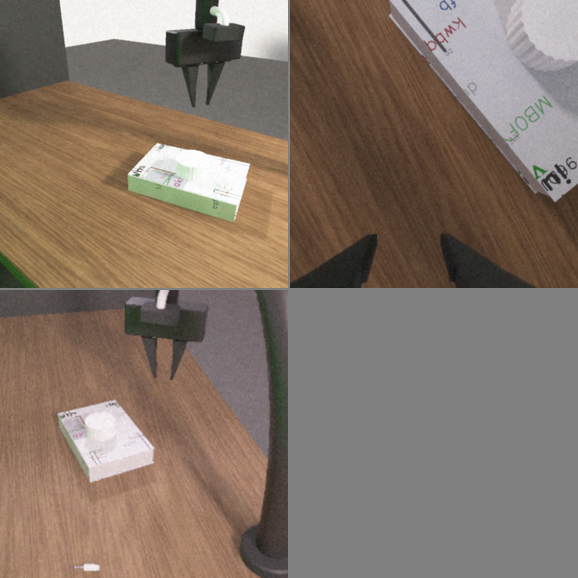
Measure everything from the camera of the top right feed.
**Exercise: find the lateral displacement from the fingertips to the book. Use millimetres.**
77mm to the right.

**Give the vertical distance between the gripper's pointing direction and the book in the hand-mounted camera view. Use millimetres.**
72mm up.

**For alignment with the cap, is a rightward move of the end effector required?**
Yep.

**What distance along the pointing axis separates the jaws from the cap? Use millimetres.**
41mm.

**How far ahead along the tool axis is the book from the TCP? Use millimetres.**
66mm.

